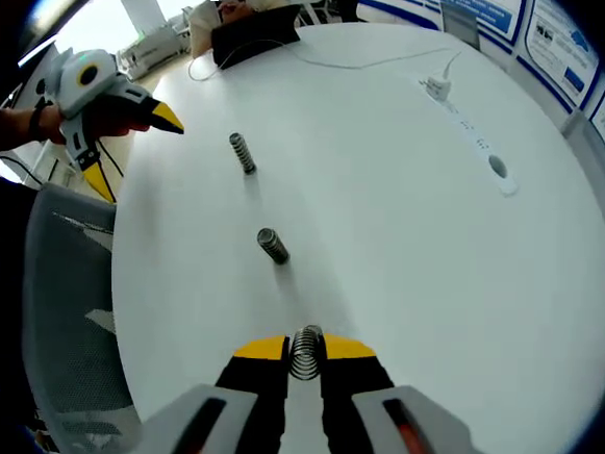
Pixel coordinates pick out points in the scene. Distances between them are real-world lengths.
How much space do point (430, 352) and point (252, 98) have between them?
0.425 meters

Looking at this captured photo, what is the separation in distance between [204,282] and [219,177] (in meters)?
0.129

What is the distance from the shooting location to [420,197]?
0.215 metres

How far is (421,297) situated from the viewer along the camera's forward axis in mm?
176

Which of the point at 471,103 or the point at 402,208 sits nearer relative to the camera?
the point at 402,208

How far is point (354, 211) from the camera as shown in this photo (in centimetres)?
21.7

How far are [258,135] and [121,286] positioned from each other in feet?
0.923

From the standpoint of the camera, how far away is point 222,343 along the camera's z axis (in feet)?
0.586

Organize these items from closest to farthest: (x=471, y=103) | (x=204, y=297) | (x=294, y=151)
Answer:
1. (x=204, y=297)
2. (x=294, y=151)
3. (x=471, y=103)

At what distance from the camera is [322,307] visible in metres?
0.184

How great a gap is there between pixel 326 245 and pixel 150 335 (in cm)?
22.6

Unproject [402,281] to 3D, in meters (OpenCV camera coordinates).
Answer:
(0.093, 0.050, 0.184)

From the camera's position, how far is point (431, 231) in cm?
19.9

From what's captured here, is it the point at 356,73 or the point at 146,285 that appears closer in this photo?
the point at 146,285

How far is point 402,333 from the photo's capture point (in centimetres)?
16.5

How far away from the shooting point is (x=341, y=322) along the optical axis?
0.581 feet

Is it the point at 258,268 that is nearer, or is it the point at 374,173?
the point at 258,268

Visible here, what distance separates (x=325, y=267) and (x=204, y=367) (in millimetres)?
159

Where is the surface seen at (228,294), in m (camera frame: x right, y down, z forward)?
(-0.072, 0.065, 0.198)

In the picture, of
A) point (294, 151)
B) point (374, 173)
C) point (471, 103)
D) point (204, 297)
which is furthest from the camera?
point (471, 103)

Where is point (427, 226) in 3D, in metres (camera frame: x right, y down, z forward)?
(0.129, -0.001, 0.202)

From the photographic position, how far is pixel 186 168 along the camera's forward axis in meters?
0.272

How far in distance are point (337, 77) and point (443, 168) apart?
243 millimetres
